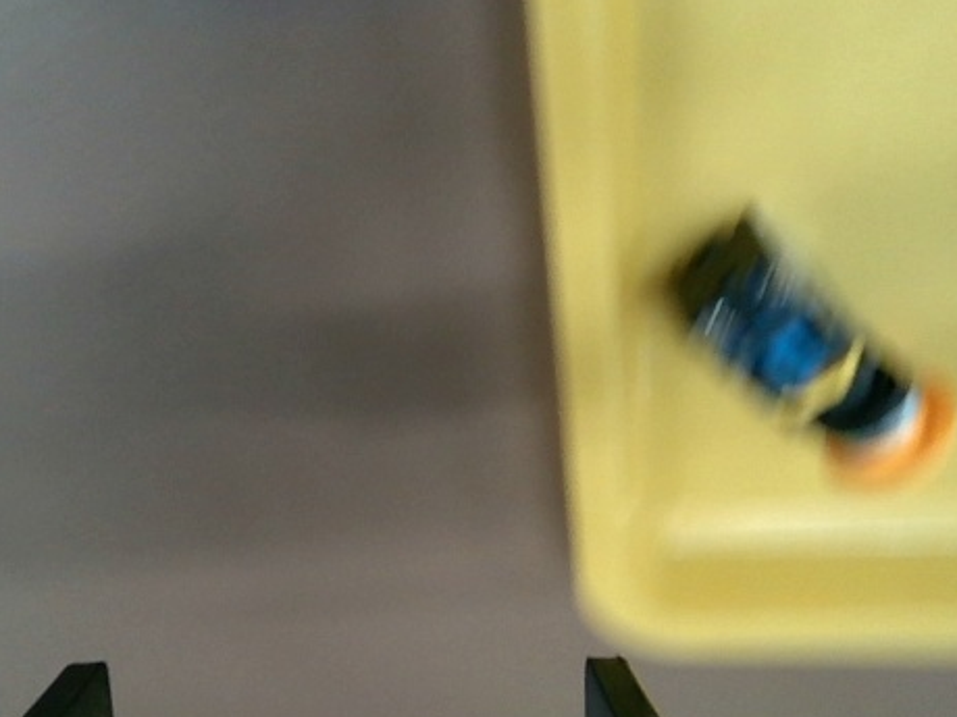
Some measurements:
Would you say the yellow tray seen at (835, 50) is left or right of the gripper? The answer is right.
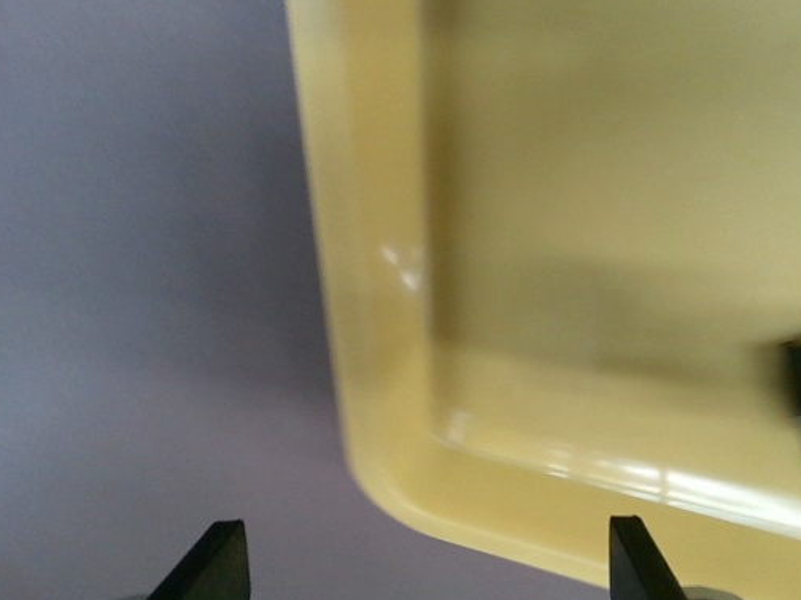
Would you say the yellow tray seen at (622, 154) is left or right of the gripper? The answer is right.
